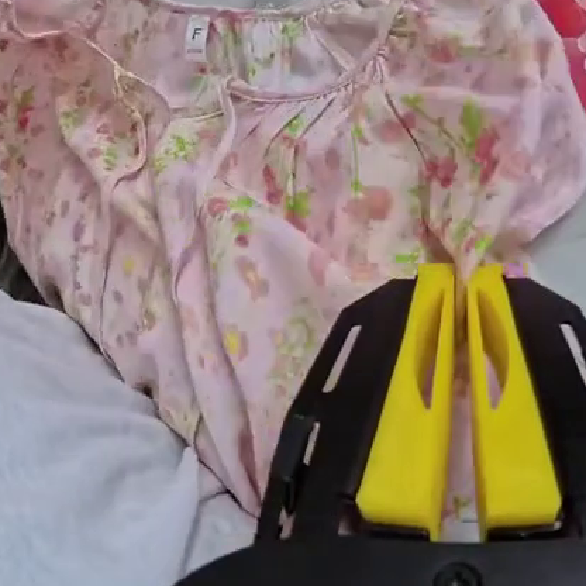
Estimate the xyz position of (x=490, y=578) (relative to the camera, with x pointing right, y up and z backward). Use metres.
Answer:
(0.022, -0.039, -0.040)

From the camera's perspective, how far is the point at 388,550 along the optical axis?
0.049 meters

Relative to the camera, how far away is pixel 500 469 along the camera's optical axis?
5.7 cm

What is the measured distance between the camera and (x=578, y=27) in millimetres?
136

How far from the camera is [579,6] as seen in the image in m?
0.136

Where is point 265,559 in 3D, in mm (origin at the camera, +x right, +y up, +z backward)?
(-7, -39, -53)

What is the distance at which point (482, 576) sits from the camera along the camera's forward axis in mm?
41

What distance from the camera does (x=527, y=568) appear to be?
0.039 metres

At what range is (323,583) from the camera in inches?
1.87

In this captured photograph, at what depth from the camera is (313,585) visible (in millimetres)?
48

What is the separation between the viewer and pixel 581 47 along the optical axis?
0.442ft
